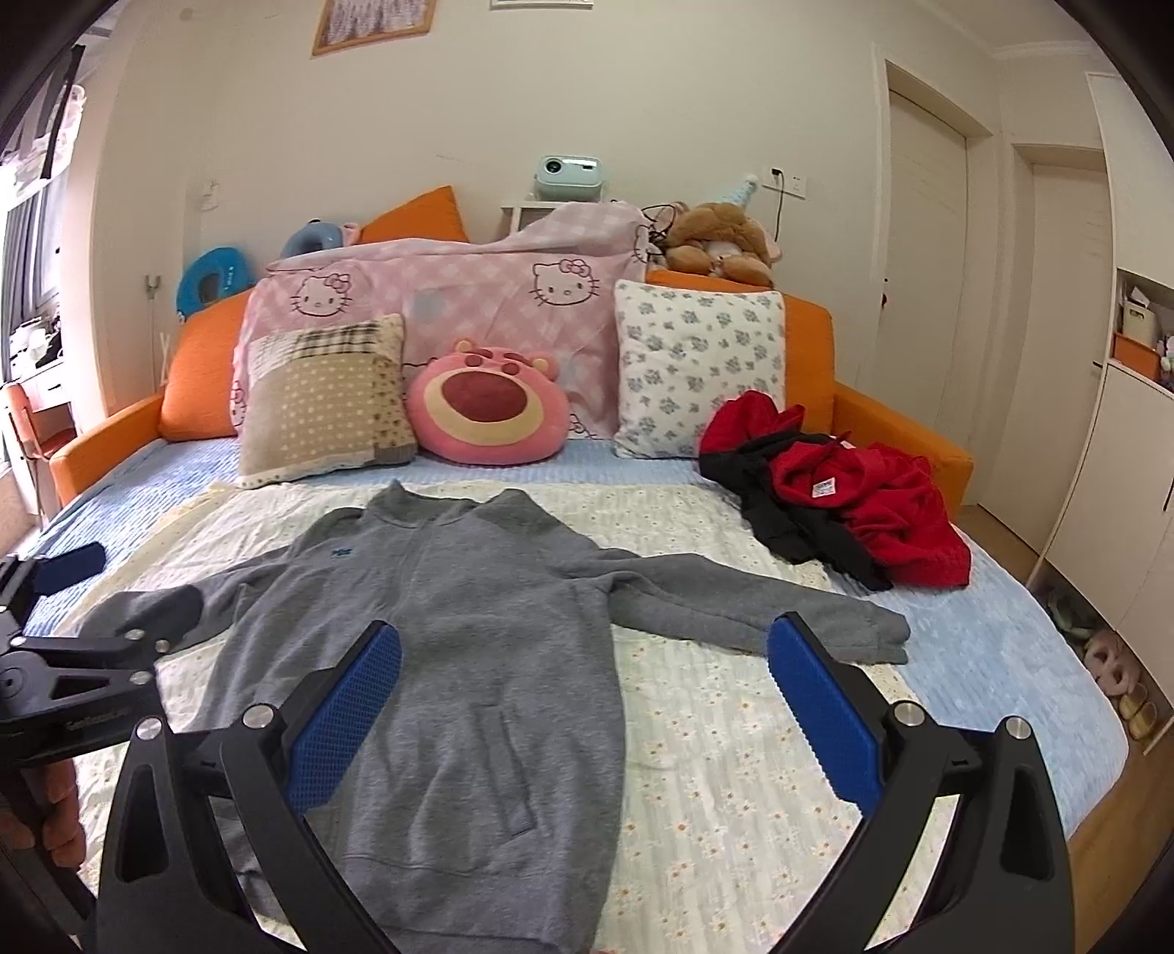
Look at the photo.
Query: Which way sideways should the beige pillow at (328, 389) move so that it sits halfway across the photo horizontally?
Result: right
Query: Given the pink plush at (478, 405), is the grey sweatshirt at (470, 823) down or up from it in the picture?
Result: down
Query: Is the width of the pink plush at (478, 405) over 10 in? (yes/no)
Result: yes
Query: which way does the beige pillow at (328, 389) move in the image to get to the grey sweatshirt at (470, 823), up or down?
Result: down
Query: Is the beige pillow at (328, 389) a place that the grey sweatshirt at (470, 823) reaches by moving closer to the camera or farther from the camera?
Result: farther
